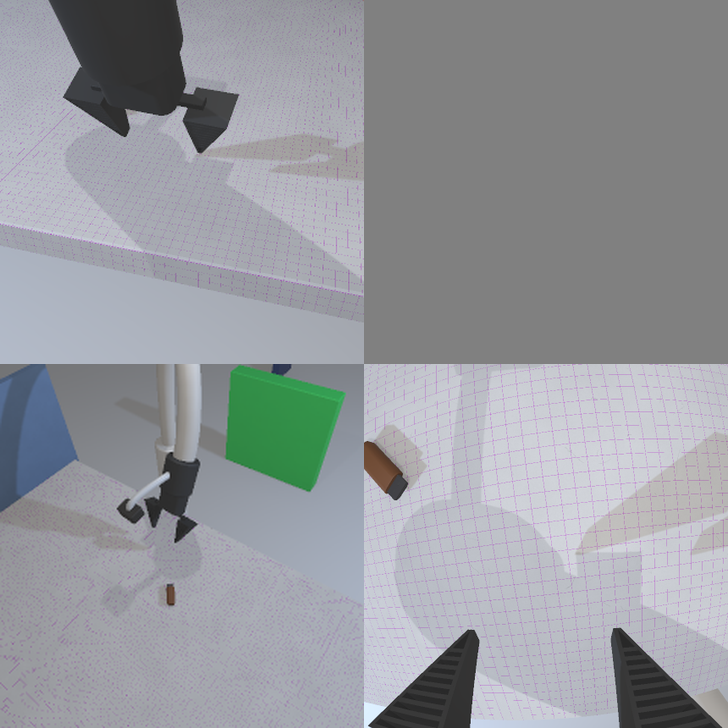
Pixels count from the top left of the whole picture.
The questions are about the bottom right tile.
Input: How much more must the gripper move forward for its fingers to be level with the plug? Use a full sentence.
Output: Moving straight along its axis, the tool tip reaches the level of the plug after 63 millimetres.
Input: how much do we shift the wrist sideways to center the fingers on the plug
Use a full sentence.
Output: For the fingers to line up with the plug, the hand should shift 103 millimetres left.
